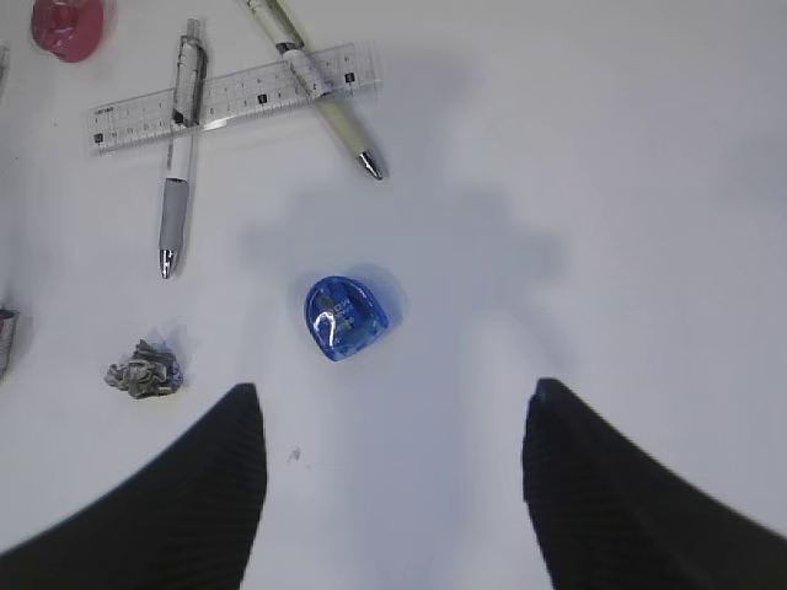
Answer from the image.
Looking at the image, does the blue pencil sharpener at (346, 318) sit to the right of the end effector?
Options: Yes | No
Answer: No
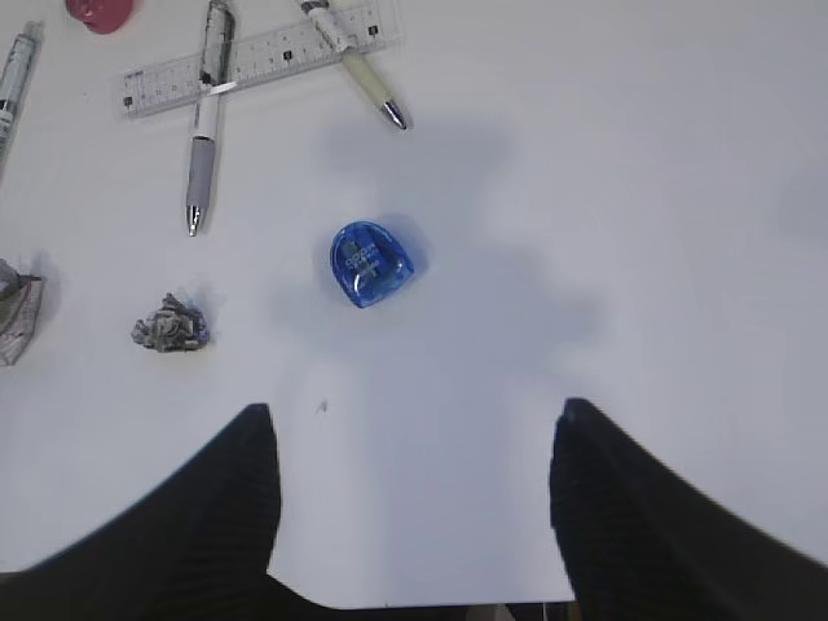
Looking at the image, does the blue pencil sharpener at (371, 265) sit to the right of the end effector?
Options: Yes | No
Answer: No
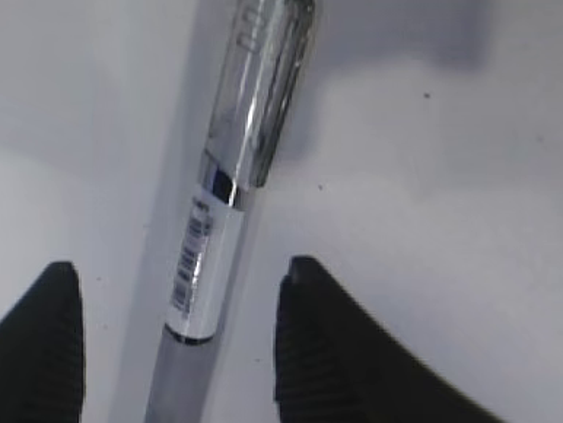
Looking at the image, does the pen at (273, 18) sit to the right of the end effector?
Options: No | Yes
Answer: Yes
